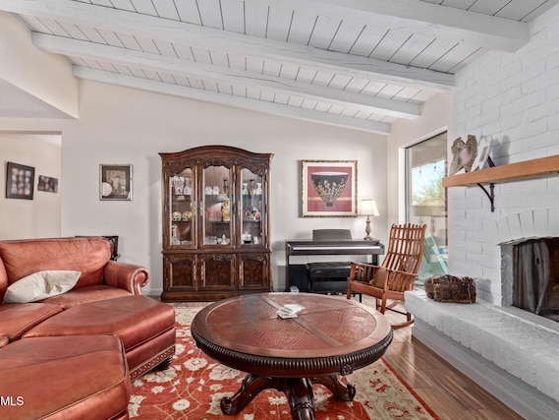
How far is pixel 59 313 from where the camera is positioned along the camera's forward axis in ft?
7.39

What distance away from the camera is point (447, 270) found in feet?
12.5

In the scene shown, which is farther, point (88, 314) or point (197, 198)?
point (197, 198)

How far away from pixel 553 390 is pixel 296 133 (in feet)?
12.9

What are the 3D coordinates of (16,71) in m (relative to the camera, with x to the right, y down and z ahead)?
(-2.59, -1.36, 3.32)

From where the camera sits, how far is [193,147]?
4821 mm

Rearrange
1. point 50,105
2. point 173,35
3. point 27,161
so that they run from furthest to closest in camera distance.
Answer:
point 27,161, point 50,105, point 173,35

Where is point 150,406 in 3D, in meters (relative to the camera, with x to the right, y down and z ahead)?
(-0.75, 1.14, 1.98)

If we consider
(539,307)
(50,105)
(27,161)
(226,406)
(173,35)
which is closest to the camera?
(226,406)

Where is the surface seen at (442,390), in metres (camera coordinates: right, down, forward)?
(1.02, 1.13, 2.20)

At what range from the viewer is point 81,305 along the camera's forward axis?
2.41 metres

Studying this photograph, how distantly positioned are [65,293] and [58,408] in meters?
1.70

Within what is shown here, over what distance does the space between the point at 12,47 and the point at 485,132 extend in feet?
14.1

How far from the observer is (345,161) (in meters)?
4.95

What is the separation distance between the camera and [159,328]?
235cm

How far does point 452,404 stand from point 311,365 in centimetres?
113

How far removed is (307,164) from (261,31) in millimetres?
2294

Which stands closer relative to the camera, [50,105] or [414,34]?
[414,34]

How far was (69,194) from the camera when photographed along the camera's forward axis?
4649 millimetres

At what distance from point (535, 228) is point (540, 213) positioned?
0.11 meters

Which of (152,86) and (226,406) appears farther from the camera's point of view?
(152,86)

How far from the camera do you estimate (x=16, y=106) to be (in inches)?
159

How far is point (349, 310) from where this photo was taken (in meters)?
2.21
